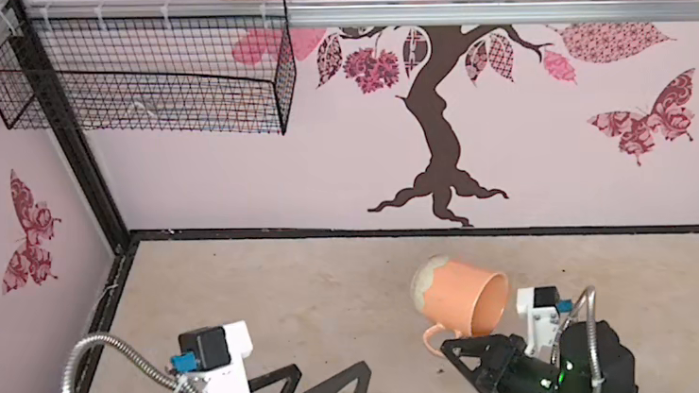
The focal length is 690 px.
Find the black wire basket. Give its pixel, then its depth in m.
(120, 60), 0.974 m
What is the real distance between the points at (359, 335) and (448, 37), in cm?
47.5
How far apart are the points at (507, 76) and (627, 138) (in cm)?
25.1
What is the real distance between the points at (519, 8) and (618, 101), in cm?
25.0
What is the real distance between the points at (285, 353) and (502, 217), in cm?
46.8
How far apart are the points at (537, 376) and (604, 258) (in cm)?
54.2
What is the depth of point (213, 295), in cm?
115.5
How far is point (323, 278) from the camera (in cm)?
117.2
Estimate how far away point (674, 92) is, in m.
1.092
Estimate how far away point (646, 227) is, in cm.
124.0
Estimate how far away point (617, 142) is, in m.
1.167
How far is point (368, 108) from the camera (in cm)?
110.0
